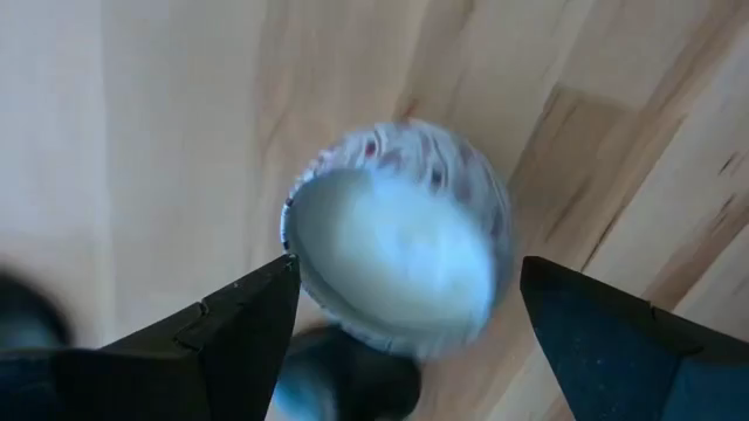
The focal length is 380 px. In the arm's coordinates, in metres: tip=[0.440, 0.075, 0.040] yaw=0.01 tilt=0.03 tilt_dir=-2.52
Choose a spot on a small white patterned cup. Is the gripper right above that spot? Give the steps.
Small white patterned cup: at (398, 234)
Where the gripper would land: (411, 279)
Error right in the picture: about -0.004 m
Error up in the picture: about 0.015 m
Picture right, in the arm's axes = (cos(yaw), sin(yaw)) = (cos(0.01), sin(0.01)) = (1.000, 0.010)
Picture up, in the arm's axes = (-sin(yaw), cos(yaw)) = (-0.010, 1.000)
Move = error right * picture right + error up * picture up = -0.004 * (1.000, 0.010) + 0.015 * (-0.010, 1.000) = (-0.004, 0.015) m
Goal = tip + move = (0.440, 0.075) + (-0.004, 0.015) = (0.436, 0.090) m
Length of the move = sqrt((-0.004)^2 + 0.015^2) = 0.016 m
Lined up (within 0.02 m)? 0.016 < 0.02, so yes
